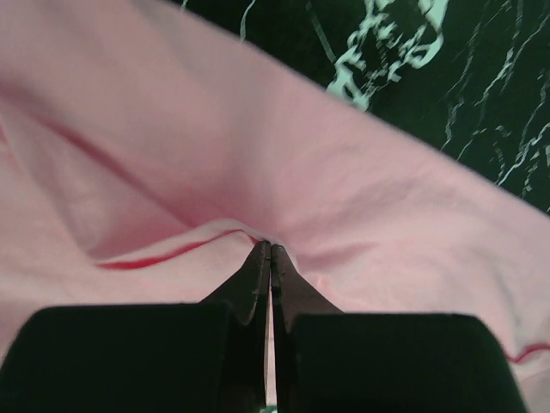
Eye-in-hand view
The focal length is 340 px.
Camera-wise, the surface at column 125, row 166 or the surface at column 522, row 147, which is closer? Comparing how far the surface at column 125, row 166 and the surface at column 522, row 147 are from the camera, the nearer is the surface at column 125, row 166.
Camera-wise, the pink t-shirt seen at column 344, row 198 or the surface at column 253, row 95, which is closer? Comparing how far the pink t-shirt seen at column 344, row 198 and the surface at column 253, row 95 are from the camera, the nearer is the surface at column 253, row 95.
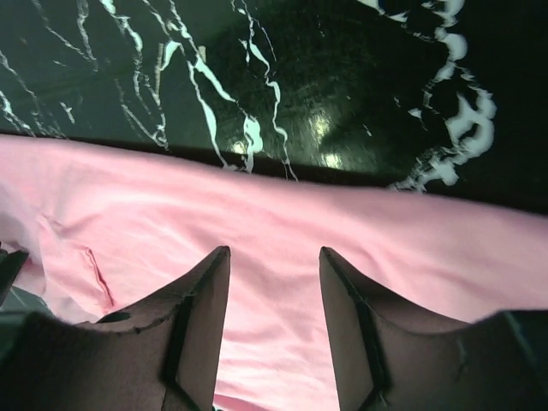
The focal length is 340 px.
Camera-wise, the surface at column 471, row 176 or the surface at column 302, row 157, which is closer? Comparing how far the surface at column 471, row 176 and the surface at column 302, row 157 are from the camera, the nearer is the surface at column 471, row 176.
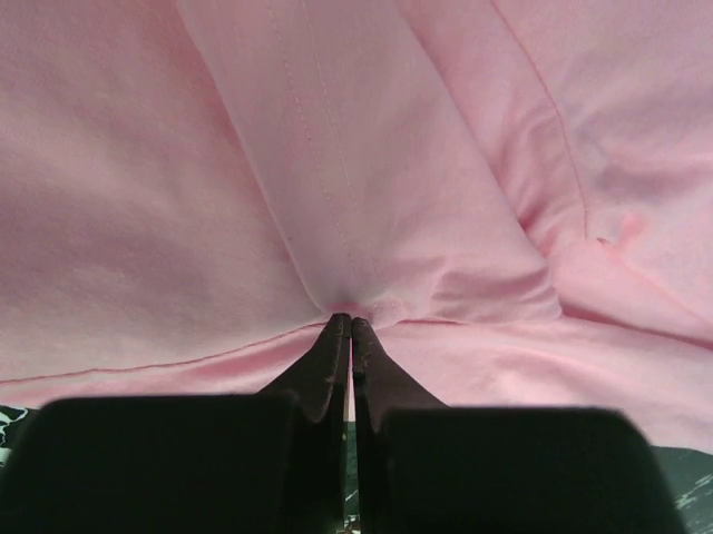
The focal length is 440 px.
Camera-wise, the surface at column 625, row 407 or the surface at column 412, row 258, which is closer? Comparing how far the surface at column 625, row 407 and the surface at column 412, row 258 are from the camera, the nearer is the surface at column 412, row 258.
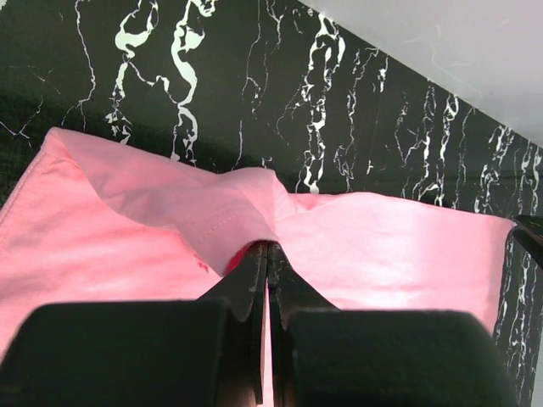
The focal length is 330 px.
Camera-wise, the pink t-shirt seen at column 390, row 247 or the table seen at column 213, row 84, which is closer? Comparing how far the pink t-shirt seen at column 390, row 247 and the table seen at column 213, row 84 are from the camera, the nearer is the table.
